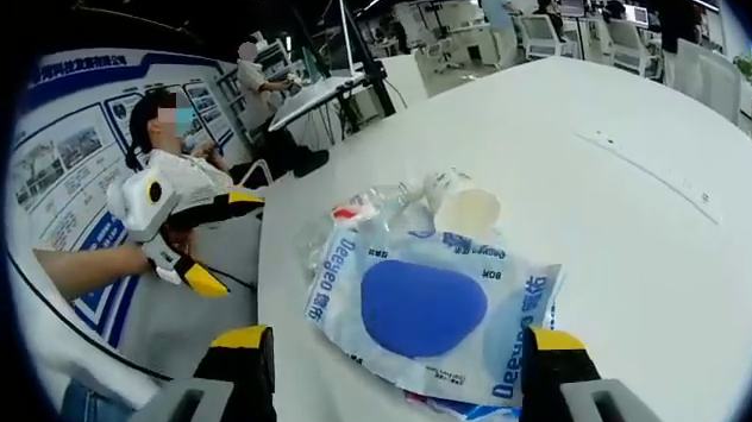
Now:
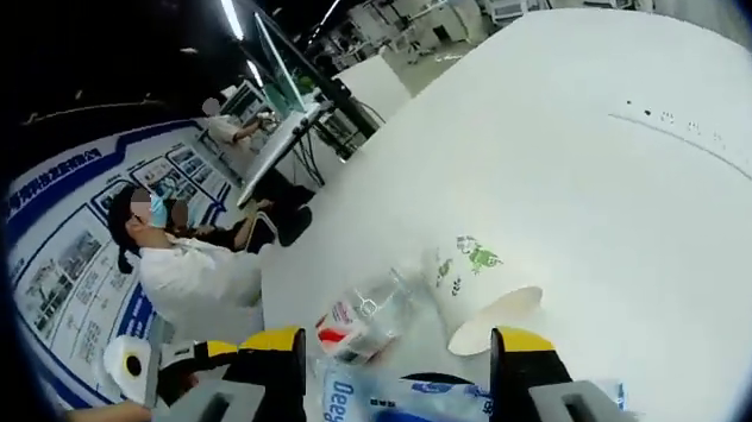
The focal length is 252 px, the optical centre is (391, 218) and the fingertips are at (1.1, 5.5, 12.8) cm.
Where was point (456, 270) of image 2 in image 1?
[448, 178]
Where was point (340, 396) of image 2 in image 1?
[343, 249]
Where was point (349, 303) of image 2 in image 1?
[365, 195]
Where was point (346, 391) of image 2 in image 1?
[349, 247]
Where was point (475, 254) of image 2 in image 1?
[461, 174]
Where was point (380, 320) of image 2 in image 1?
[384, 210]
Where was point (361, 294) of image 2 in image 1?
[375, 191]
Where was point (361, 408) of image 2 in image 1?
[357, 260]
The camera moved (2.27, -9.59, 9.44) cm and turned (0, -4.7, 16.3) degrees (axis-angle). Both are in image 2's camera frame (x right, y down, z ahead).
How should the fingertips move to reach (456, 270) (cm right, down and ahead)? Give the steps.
In image 1: (448, 178)
Lens distortion: small
Corrected for the turn = (448, 178) rotated by (0, 4.7, -16.3) degrees = (456, 160)
Parallax in y = 160 − 270 = -110 px
Pixels from centre = 160 − 218 = -58 px
Depth = (focal length × move down − pixels from centre × move ahead) / parallax = (252 × (-9.59) − (-58) × 9.44) / (-110) = (-2416.68 − (-547.52)) / (-110) = -1869.16 / (-110) = 17.0 cm
Right of the camera ≈ 4.5 cm
Down from the camera ≈ 3.7 cm
Offset = (right, down, depth) − fingertips = (4.5, 3.7, 17.0) − (1.1, 5.5, 12.8) = (3.4, -1.8, 4.2) cm
Between the fingers? no
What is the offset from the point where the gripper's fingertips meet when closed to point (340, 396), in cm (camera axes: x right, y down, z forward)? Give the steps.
In image 1: (343, 249)
Lens distortion: too large to triangulate
Depth by eye ≈ 15.6 cm
Right of the camera ≈ -3.9 cm
Down from the camera ≈ 13.7 cm
Offset = (right, down, depth) − fingertips = (-3.9, 13.7, 15.6) − (1.1, 5.5, 12.8) = (-5.0, 8.2, 2.8) cm
Between the fingers? no
